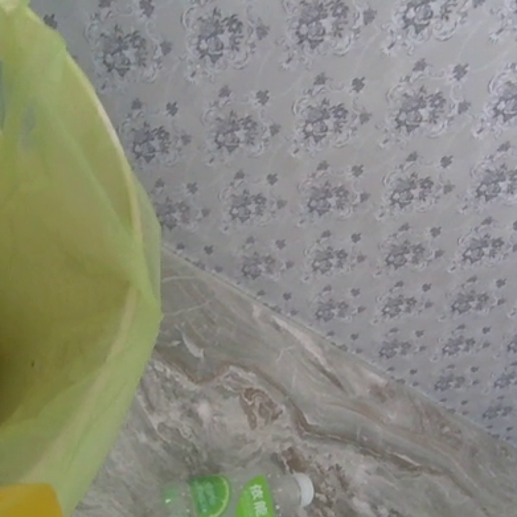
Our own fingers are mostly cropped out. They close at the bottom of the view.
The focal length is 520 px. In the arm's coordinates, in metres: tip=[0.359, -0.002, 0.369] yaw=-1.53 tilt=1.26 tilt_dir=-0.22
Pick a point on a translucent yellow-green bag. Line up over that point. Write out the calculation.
Translucent yellow-green bag: at (53, 251)
Where the gripper would land: below the picture
Offset right in the picture ≈ -0.055 m
Offset up in the picture ≈ 0.110 m
Picture right, in the arm's axes = (cos(yaw), sin(yaw)) = (cos(-1.53), sin(-1.53)) = (0.041, -0.999)
Picture up, in the arm's axes = (-sin(yaw), cos(yaw)) = (0.999, 0.041)
Move = offset right × picture right + offset up × picture up = -0.055 × (0.041, -0.999) + 0.110 × (0.999, 0.041) = (0.108, 0.059) m
New position = tip + move = (0.359, -0.002) + (0.108, 0.059) = (0.467, 0.057) m
Distance to move = √(0.108² + 0.059²) = 0.123 m
Lined up already (within 0.02 m)? 0.123 ≥ 0.02, so no
